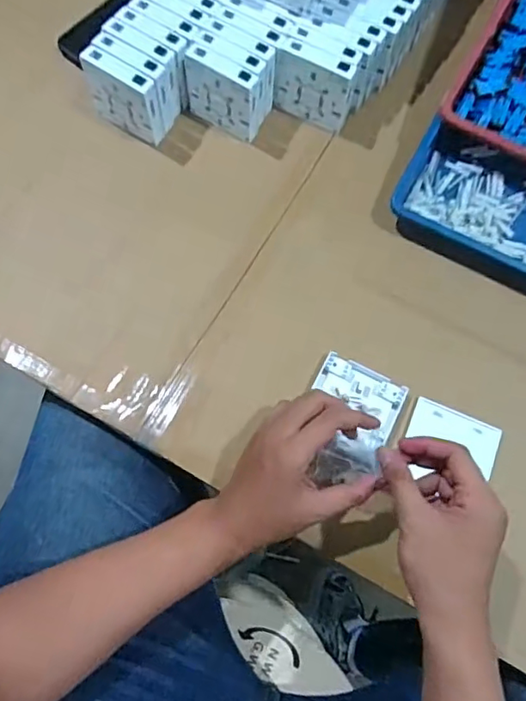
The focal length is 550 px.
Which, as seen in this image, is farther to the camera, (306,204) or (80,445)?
(306,204)

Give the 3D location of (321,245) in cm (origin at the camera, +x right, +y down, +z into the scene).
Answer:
(6.7, -12.0, 62.2)

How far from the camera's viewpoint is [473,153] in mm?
616

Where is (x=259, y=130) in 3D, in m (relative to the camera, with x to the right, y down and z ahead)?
(-0.005, -0.264, 0.653)

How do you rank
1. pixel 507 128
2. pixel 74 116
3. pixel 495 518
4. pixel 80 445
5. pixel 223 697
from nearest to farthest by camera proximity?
pixel 495 518, pixel 223 697, pixel 80 445, pixel 507 128, pixel 74 116

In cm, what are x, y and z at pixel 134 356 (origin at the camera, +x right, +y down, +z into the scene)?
(-13.3, 0.6, 56.4)

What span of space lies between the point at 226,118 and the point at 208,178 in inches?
2.77

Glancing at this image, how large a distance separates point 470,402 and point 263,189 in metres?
0.33

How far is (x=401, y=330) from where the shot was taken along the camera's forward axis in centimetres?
62.2

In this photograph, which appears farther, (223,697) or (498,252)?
(498,252)

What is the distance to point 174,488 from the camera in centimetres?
56.1

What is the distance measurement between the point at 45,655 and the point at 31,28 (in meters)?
0.71

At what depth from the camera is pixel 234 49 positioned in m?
0.59

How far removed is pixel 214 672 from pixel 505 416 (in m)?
0.37

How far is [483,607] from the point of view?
38.1 cm

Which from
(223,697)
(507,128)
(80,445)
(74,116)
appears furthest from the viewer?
(74,116)

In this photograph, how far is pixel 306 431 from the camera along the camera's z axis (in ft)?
1.43

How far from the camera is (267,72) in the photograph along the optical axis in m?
0.60

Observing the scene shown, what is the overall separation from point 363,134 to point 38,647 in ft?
1.99

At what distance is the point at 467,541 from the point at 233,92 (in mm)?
498

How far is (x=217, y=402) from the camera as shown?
0.57 meters

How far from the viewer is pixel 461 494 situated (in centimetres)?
39.6

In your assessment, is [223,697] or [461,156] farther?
[461,156]
